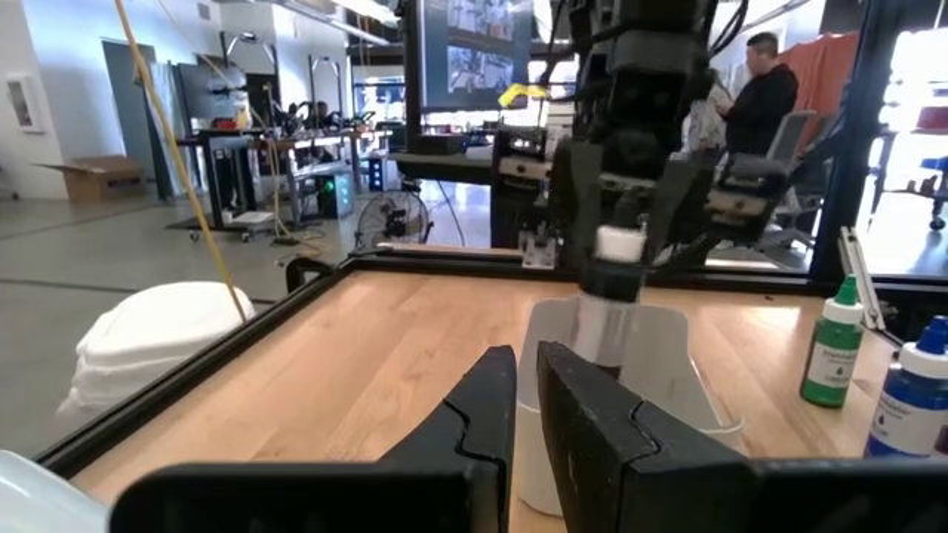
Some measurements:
If the white ribbed cap near (619,242) is struck on the side facing away from the blue-capped bottle near (913,399), which way does it get knocked from the camera's view, left or right?
Answer: right
If this photo were flipped top-to-bottom, would the white ribbed cap near (619,242) be to the left or right of the blue-capped bottle near (913,399)?
Answer: left
If you spun the picture half a turn, which of the white ribbed cap near (619,242) or the blue-capped bottle near (913,399) would sit higher in the frame?
Answer: the blue-capped bottle
